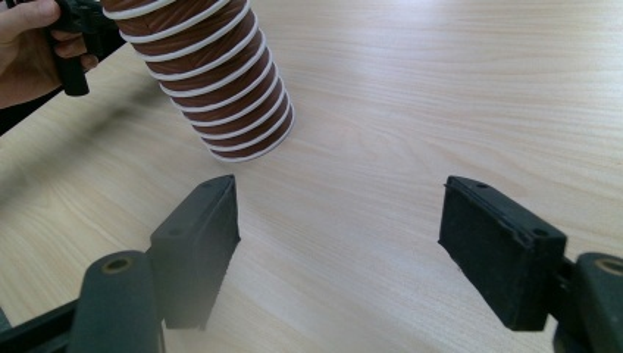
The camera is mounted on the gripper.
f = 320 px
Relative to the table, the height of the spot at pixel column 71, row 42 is 0.09 m.
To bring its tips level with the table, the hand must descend 0.09 m.
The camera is 0.18 m above the table.
